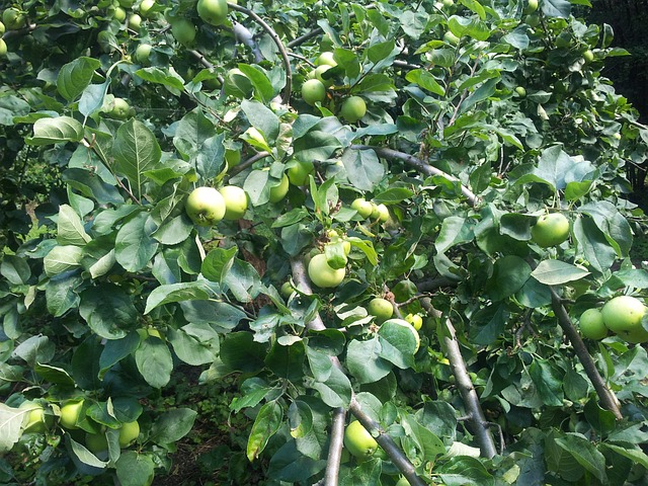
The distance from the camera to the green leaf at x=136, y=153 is 96 cm.
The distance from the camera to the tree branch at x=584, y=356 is 108 cm.
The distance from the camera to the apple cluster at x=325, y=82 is 131 cm.
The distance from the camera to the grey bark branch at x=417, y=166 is 123 cm.
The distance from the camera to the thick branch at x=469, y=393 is 127 cm.
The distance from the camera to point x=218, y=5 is 129 cm.
